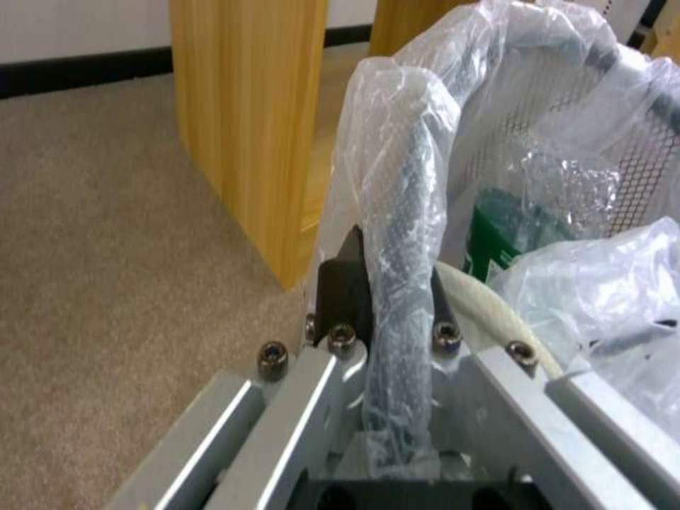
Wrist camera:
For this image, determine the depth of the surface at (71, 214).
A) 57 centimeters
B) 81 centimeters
A)
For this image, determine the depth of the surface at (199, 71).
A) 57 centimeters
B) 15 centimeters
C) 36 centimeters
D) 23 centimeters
A)
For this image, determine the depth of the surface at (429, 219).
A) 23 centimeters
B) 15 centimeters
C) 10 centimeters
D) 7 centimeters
C)
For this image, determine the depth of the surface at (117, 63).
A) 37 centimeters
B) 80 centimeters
B)
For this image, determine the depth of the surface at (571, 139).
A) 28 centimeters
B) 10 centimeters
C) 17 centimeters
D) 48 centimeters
C)
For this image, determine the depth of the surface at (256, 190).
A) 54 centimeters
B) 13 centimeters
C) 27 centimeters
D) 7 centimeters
A)
